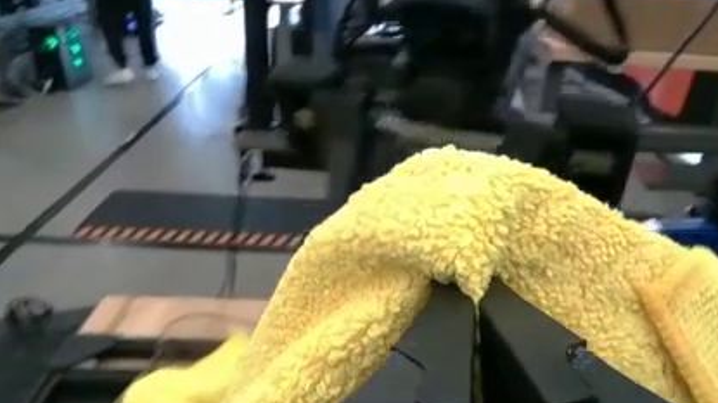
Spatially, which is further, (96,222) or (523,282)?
(96,222)

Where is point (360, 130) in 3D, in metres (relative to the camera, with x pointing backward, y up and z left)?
(-0.283, 0.035, -0.002)

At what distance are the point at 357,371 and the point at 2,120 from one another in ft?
15.998

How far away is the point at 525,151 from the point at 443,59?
6.5cm

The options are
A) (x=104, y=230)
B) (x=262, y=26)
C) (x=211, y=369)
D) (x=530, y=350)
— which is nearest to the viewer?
(x=530, y=350)

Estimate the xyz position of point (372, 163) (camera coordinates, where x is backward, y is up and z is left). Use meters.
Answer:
(-0.299, 0.020, -0.008)

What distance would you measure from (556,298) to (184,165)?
360.2 cm

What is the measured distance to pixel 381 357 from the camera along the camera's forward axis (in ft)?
0.311

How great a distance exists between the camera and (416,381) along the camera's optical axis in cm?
6.5

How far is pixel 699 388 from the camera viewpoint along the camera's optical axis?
0.323 feet

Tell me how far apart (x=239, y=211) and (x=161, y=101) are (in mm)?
2176

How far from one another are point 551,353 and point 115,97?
519.4cm

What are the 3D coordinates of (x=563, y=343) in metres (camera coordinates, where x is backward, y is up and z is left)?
(-0.073, -0.019, -0.028)

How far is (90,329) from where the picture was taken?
2.487 feet

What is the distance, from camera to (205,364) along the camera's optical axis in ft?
1.751

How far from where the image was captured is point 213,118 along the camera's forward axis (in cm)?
438.8

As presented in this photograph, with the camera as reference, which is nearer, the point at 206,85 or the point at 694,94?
the point at 694,94

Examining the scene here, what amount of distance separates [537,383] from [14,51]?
5286 mm

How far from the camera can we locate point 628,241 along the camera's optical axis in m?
0.110

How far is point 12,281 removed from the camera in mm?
2442

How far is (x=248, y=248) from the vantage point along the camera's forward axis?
8.675 ft

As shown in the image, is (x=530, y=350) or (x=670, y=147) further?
(x=670, y=147)

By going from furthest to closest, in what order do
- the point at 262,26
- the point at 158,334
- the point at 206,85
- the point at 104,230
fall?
1. the point at 206,85
2. the point at 104,230
3. the point at 262,26
4. the point at 158,334
